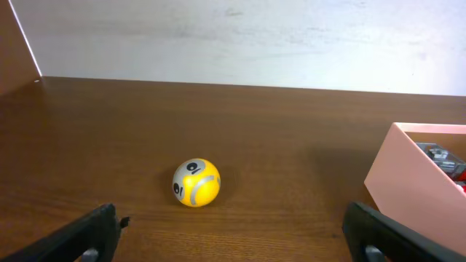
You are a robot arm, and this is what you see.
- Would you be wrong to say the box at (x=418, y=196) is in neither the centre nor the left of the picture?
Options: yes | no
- no
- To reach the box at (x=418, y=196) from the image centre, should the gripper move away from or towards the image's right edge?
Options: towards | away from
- towards
